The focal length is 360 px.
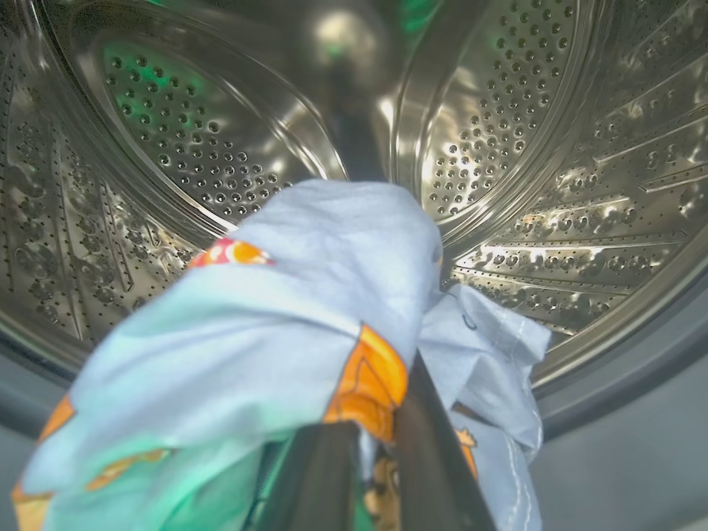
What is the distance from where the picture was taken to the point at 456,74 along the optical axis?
33.2cm

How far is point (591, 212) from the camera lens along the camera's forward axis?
0.300 m

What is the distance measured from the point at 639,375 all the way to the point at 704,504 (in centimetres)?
5.0

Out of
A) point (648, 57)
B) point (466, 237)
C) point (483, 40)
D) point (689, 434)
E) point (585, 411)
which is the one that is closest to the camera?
point (689, 434)

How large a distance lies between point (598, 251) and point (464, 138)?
0.170m

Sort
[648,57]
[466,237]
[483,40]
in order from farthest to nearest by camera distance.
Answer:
[466,237] > [483,40] > [648,57]

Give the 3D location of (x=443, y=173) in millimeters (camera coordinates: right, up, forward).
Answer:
(96, 99, 383)

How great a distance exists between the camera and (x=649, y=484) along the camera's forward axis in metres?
0.123

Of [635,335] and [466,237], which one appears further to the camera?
[466,237]

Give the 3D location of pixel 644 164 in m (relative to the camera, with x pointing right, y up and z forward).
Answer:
(0.225, 0.079, 0.260)

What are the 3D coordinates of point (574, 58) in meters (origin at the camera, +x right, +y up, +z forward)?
(0.200, 0.189, 0.306)

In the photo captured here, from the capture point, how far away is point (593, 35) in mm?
287

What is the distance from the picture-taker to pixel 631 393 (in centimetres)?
14.4

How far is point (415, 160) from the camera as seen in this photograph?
0.370 m

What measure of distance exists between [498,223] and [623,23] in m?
0.203

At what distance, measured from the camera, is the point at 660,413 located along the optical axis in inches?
5.17

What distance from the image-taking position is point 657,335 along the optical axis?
0.478 feet

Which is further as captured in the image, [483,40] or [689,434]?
[483,40]

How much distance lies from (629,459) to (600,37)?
328mm

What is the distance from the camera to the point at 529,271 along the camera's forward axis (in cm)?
33.4

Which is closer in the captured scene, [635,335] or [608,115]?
[635,335]

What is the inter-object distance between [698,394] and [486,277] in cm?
24.6

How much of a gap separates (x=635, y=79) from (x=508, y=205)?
6.16 inches
